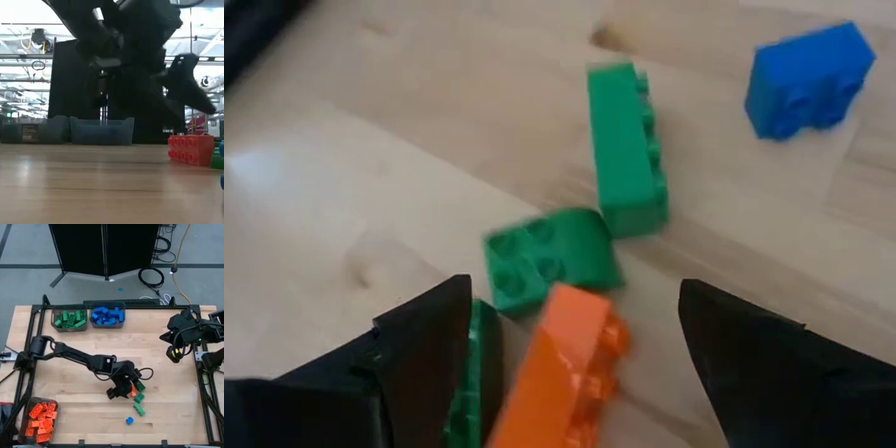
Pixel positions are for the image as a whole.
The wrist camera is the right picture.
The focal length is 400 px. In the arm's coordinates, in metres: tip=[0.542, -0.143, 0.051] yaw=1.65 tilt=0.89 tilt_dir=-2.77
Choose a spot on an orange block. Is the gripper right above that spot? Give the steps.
Orange block: at (563, 373)
Where the gripper would land: (593, 312)
Error right in the image ~ -0.009 m
Error up in the image ~ -0.017 m
Image right, in the arm's axes = (cos(yaw), sin(yaw)) = (cos(1.65), sin(1.65)) = (-0.079, 0.997)
Image up, in the arm's axes = (-sin(yaw), cos(yaw)) = (-0.997, -0.079)
Move = error right * image right + error up * image up = -0.009 * (-0.079, 0.997) + (-0.017) * (-0.997, -0.079) = (0.018, -0.008) m
New position = tip + move = (0.542, -0.143) + (0.018, -0.008) = (0.560, -0.151) m
Length of the move = sqrt(0.018**2 + (-0.008)**2) = 0.01970 m
Lined up (within 0.02 m)? 0.01970 < 0.02, so yes
